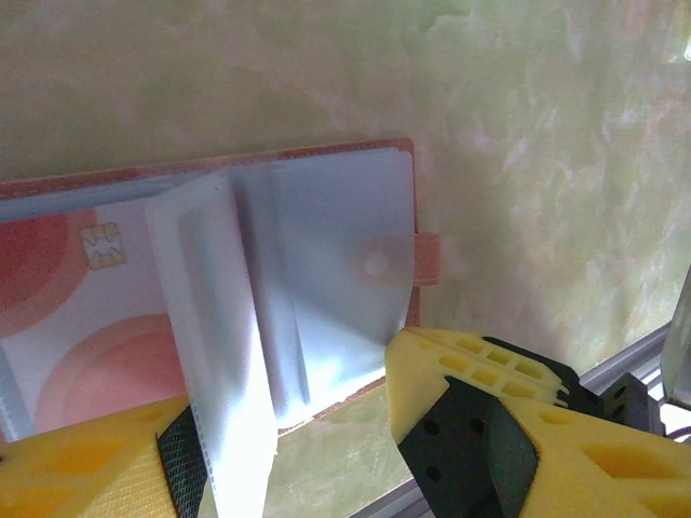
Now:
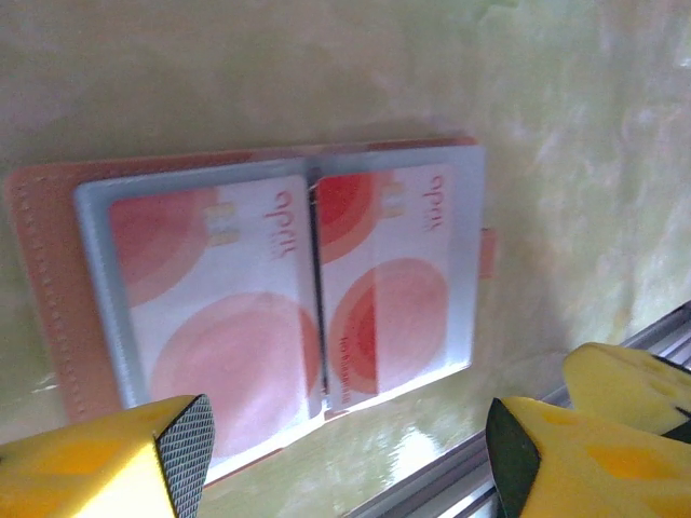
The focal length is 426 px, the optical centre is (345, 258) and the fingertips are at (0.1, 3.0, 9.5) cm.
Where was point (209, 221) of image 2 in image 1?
[89, 243]
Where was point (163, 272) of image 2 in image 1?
[37, 299]
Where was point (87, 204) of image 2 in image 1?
out of view
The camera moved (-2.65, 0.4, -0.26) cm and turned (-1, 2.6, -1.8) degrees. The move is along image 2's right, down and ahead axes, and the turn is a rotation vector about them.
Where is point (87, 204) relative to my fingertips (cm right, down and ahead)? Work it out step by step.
In image 1: out of view, so can't triangulate
Estimated depth ≈ 9.7 cm
Right of the camera = (x - centre x) * depth / focal length = (87 - 345) * 9.7 / 426 = -5.9 cm
Down from the camera = (y - centre y) * depth / focal length = (204 - 258) * 9.7 / 426 = -1.2 cm
Offset = (right, down, depth) - fingertips = (-5.9, -1.2, 9.7) - (0.1, 3.0, 9.5) = (-6.0, -4.2, 0.2) cm
Would closing now pinch that exact spot? no
